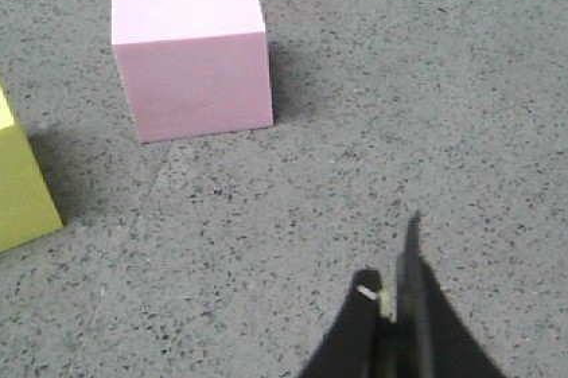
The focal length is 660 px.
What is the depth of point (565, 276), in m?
0.281
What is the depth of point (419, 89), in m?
0.356
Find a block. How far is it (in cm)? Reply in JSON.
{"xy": [187, 20], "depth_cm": 28.5}
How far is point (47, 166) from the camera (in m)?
0.300
